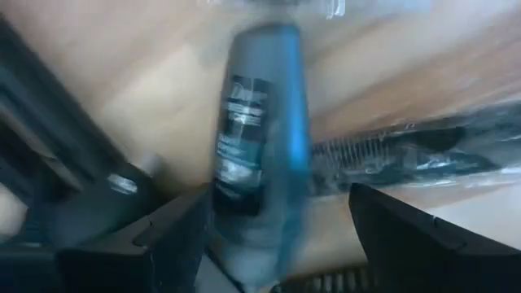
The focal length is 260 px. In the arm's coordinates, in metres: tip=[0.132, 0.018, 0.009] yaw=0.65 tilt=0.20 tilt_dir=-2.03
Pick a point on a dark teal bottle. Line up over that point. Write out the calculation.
Dark teal bottle: pixel (260, 139)
Going straight down, the gripper lands at: (286, 194)
Offset right in the picture ≈ -0.010 m
Offset up in the picture ≈ 0.026 m
Picture right, in the arm's axes = (cos(yaw), sin(yaw)) = (cos(0.65), sin(0.65)) = (0.796, 0.605)
Picture up, in the arm's axes = (-sin(yaw), cos(yaw)) = (-0.605, 0.796)
Move = offset right × picture right + offset up × picture up = -0.010 × (0.796, 0.605) + 0.026 × (-0.605, 0.796) = (-0.024, 0.015) m
Target = tip + move = (0.132, 0.018) + (-0.024, 0.015) = (0.108, 0.033) m
Length of the move = √((-0.024)² + 0.015²) = 0.028 m
Lined up before moving (within 0.02 m)? 0.028 ≥ 0.02, so no
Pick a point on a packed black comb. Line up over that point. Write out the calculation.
Packed black comb: pixel (407, 150)
Going straight down, the gripper lands at: (286, 194)
Offset right in the picture ≈ 0.051 m
Offset up in the picture ≈ 0.014 m
Picture right, in the arm's axes = (cos(yaw), sin(yaw)) = (cos(0.65), sin(0.65)) = (0.796, 0.605)
Picture up, in the arm's axes = (-sin(yaw), cos(yaw)) = (-0.605, 0.796)
Move = offset right × picture right + offset up × picture up = 0.051 × (0.796, 0.605) + 0.014 × (-0.605, 0.796) = (0.032, 0.042) m
Target = tip + move = (0.132, 0.018) + (0.032, 0.042) = (0.164, 0.060) m
Length of the move = √(0.032² + 0.042²) = 0.053 m
Lined up before moving (within 0.02 m)? 0.053 ≥ 0.02, so no
